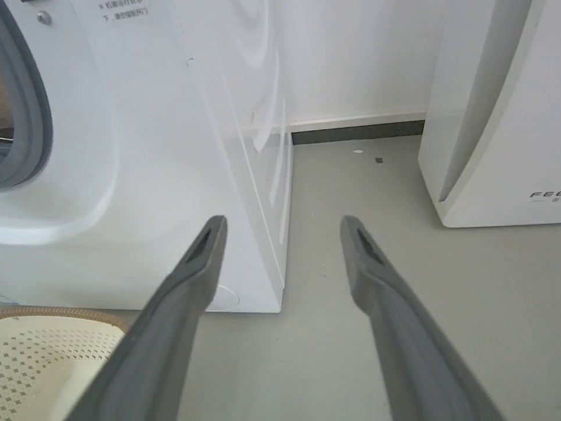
With the grey gasket near [31, 116] set to zero depth, the FEELBIRD appliance near [536, 116] sits at 109 mm.
Of the spot at pixel [269, 221] and the spot at pixel [522, 288], the more remote from the camera is the spot at pixel [522, 288].
The vector from the FEELBIRD appliance near [536, 116] to the spot at pixel [34, 240] has a length of 662 mm.
Straight-line distance, the grey gasket near [31, 116] to the spot at pixel [522, 288]: 687 mm.
In this image, the depth of the spot at pixel [389, 339] is roughly 71 mm.
Between the spot at pixel [218, 49] and the spot at pixel [34, 240], the greater distance from the camera belongs to the spot at pixel [34, 240].
